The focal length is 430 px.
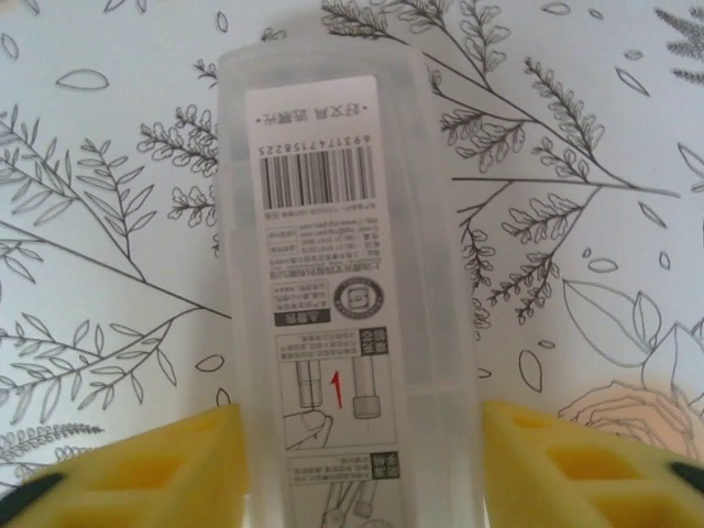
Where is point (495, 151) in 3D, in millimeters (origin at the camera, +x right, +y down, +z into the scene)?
(31, -25, 95)

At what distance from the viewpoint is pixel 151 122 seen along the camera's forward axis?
0.313 feet

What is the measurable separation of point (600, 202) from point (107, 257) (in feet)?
0.365

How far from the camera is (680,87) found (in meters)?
0.096

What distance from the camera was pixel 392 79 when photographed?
94 millimetres

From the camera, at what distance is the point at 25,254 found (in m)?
0.095

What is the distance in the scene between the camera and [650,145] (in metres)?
0.096

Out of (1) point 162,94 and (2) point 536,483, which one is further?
(1) point 162,94

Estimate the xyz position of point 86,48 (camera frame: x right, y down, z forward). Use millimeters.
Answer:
(-61, -49, 95)

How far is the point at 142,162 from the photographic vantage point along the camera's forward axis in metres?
0.095

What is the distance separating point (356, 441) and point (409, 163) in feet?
0.191

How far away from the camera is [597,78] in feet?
0.314

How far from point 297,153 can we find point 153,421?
0.220 ft

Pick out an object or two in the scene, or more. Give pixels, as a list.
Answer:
- clear plastic case [330,220]

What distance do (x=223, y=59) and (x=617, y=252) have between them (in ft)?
0.323

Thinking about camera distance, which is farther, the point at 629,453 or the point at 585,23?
the point at 585,23

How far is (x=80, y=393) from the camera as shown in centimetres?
9.5
